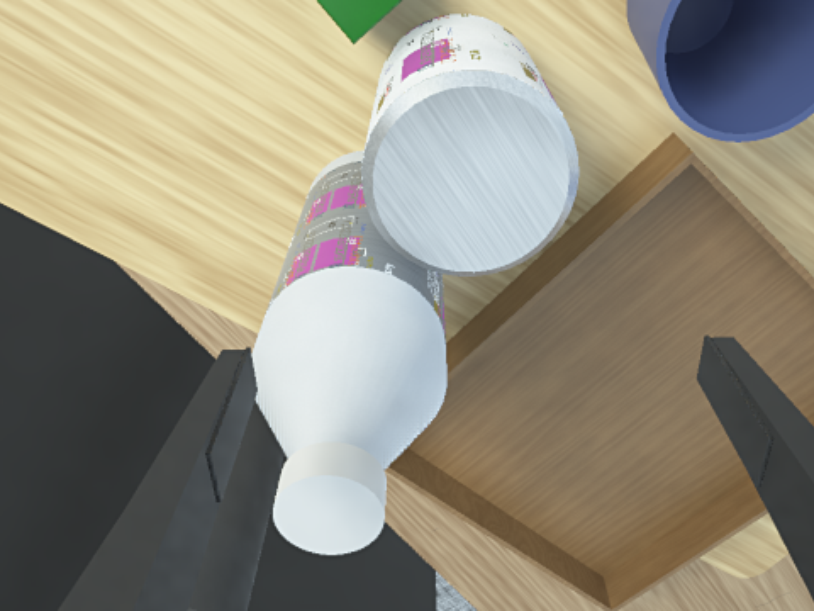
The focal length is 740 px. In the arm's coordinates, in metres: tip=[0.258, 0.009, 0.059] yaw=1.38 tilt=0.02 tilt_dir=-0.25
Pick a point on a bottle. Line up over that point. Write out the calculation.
Bottle: at (346, 365)
Where the gripper would land: (461, 210)
Error right in the picture ≈ -0.038 m
Error up in the picture ≈ -0.027 m
Picture right, in the arm's axes = (cos(yaw), sin(yaw)) = (cos(1.38), sin(1.38)) = (0.190, 0.982)
Picture up, in the arm's axes = (-sin(yaw), cos(yaw)) = (-0.982, 0.190)
Move = error right * picture right + error up * picture up = -0.038 * (0.190, 0.982) + (-0.027) * (-0.982, 0.190) = (0.019, -0.042) m
New position = tip + move = (0.258, 0.009) + (0.019, -0.042) = (0.277, -0.033) m
Length of the move = sqrt(0.019^2 + (-0.042)^2) = 0.046 m
Already lined up (within 0.02 m)? 0.046 >= 0.02, so no
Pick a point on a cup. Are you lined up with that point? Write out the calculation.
Cup: at (747, 60)
Where the gripper would land: (461, 210)
Error right in the picture ≈ 0.119 m
Error up in the picture ≈ 0.031 m
Picture right, in the arm's axes = (cos(yaw), sin(yaw)) = (cos(1.38), sin(1.38)) = (0.190, 0.982)
Picture up, in the arm's axes = (-sin(yaw), cos(yaw)) = (-0.982, 0.190)
Move = error right * picture right + error up * picture up = 0.119 * (0.190, 0.982) + 0.031 * (-0.982, 0.190) = (-0.008, 0.123) m
New position = tip + move = (0.258, 0.009) + (-0.008, 0.123) = (0.250, 0.132) m
Length of the move = sqrt((-0.008)^2 + 0.123^2) = 0.123 m
Lined up (within 0.02 m)? 0.123 >= 0.02, so no
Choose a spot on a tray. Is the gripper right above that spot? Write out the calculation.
Tray: at (619, 394)
Where the gripper would land: (461, 210)
Error right in the picture ≈ 0.096 m
Error up in the picture ≈ -0.165 m
Picture right, in the arm's axes = (cos(yaw), sin(yaw)) = (cos(1.38), sin(1.38)) = (0.190, 0.982)
Picture up, in the arm's axes = (-sin(yaw), cos(yaw)) = (-0.982, 0.190)
Move = error right * picture right + error up * picture up = 0.096 * (0.190, 0.982) + (-0.165) * (-0.982, 0.190) = (0.180, 0.063) m
New position = tip + move = (0.258, 0.009) + (0.180, 0.063) = (0.438, 0.072) m
Length of the move = sqrt(0.180^2 + 0.063^2) = 0.191 m
Lined up (within 0.02 m)? 0.191 >= 0.02, so no
